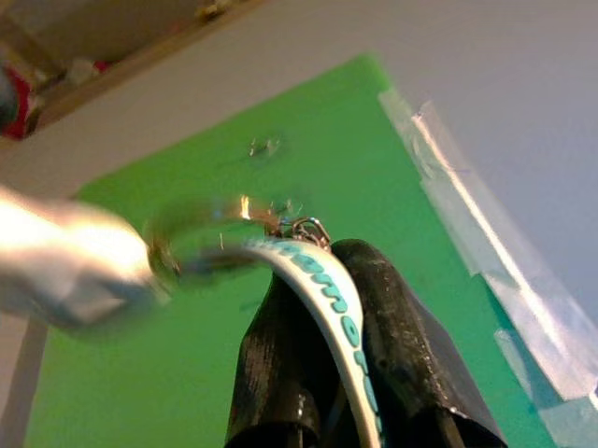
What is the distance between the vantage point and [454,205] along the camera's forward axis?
0.381 metres

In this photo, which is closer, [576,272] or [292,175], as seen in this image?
[576,272]

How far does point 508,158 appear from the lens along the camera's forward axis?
1.306ft

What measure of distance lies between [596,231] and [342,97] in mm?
343

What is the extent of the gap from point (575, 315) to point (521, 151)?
182 millimetres

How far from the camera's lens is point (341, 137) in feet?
1.603

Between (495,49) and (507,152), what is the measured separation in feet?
0.630

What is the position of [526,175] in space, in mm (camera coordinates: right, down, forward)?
(228, -45, 378)

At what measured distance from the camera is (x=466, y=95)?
47.1cm

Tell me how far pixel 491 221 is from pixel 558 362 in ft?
0.436

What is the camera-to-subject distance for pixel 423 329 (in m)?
0.061

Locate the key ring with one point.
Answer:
(202, 239)

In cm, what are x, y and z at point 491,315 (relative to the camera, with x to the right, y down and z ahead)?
(15.7, 7.8, 30.8)

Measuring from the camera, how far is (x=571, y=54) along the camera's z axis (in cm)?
45.4

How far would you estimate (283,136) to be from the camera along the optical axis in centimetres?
52.6

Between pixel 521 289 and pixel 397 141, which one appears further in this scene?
pixel 397 141

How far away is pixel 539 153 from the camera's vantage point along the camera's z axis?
1.279ft

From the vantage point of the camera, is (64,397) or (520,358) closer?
(520,358)
